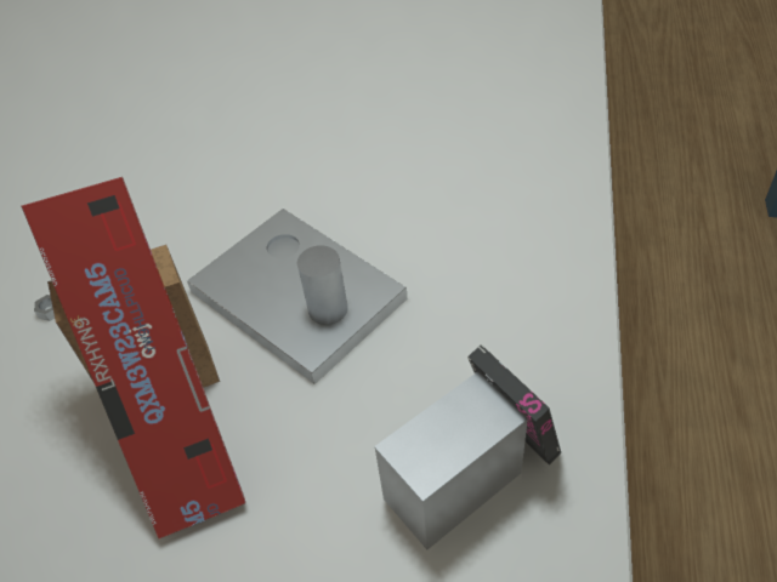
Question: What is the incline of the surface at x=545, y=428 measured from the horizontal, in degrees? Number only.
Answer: 90

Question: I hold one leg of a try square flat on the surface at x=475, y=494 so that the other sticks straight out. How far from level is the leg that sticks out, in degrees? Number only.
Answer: 0

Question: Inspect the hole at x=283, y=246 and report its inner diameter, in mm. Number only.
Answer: 24

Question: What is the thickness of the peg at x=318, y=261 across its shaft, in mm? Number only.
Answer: 28

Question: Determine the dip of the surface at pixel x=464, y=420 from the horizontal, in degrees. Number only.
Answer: 0

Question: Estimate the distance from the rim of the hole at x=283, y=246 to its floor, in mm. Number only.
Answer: 4

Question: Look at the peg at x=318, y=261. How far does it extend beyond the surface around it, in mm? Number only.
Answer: 51

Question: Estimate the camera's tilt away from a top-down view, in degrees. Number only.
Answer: 40

